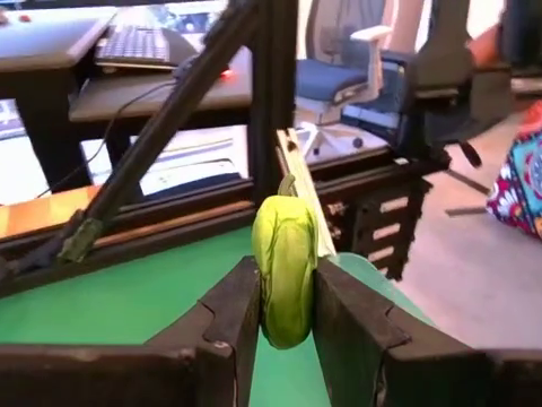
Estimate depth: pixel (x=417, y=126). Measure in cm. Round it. About 48 cm.
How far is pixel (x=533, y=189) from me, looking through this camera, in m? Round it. About 1.45 m.
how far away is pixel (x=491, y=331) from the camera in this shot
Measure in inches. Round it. About 45 in.
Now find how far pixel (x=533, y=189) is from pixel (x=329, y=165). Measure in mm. About 1339 mm.
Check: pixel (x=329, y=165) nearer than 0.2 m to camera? No.
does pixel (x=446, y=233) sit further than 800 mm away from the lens Yes.
